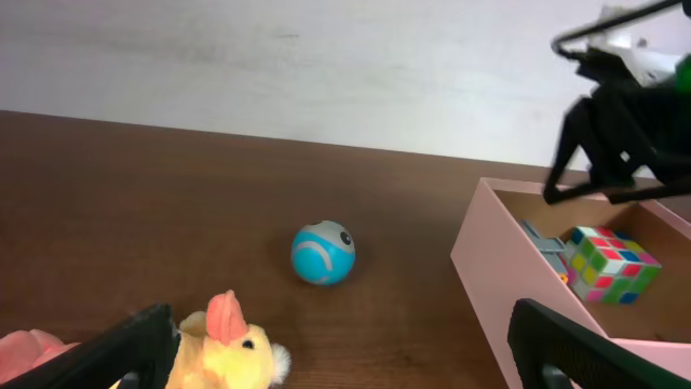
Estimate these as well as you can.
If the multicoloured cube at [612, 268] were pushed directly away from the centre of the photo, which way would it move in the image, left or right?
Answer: Right.
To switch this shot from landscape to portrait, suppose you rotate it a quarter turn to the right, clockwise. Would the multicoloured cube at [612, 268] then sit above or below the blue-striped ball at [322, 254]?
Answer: Below.
